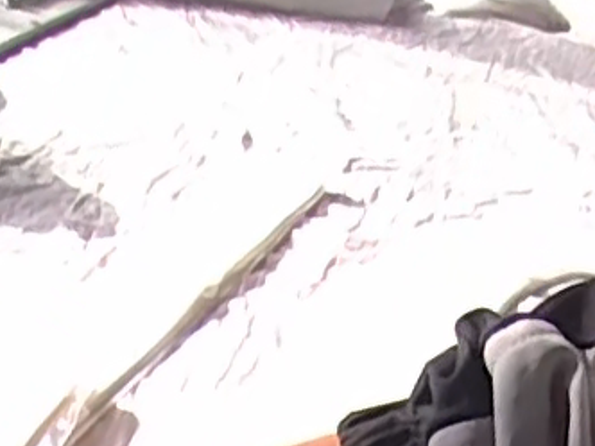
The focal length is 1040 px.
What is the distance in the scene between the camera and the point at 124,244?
62.8 centimetres

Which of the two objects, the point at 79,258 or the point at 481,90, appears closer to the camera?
the point at 79,258

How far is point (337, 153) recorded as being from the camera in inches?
28.89

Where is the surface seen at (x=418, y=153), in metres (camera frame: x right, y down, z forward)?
(0.087, -0.050, 0.749)

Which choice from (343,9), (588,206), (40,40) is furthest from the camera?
(343,9)

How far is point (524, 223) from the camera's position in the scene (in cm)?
70.6

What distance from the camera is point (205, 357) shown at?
0.548 meters

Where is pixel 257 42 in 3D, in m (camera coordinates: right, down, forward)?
(-0.036, -0.162, 0.933)

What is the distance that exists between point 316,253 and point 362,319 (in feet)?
0.160

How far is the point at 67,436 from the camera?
0.464 meters

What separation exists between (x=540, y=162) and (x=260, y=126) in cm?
20.4

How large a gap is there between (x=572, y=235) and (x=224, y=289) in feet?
0.850

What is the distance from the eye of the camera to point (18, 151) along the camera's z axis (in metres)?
0.721

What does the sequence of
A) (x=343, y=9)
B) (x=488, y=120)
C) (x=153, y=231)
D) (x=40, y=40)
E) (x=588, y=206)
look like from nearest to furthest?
(x=153, y=231) → (x=588, y=206) → (x=488, y=120) → (x=40, y=40) → (x=343, y=9)

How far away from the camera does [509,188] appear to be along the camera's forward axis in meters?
0.715

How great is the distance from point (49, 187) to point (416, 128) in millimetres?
276

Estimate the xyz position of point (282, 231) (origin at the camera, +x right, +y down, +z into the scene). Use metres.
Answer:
(-0.009, 0.005, 0.640)

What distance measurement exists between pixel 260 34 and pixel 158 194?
311 millimetres

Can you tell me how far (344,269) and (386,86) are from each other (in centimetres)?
27.6

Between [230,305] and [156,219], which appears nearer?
[230,305]

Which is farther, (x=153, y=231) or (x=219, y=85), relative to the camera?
(x=219, y=85)

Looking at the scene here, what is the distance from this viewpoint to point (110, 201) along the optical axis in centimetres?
66.6

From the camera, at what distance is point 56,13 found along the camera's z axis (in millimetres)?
944
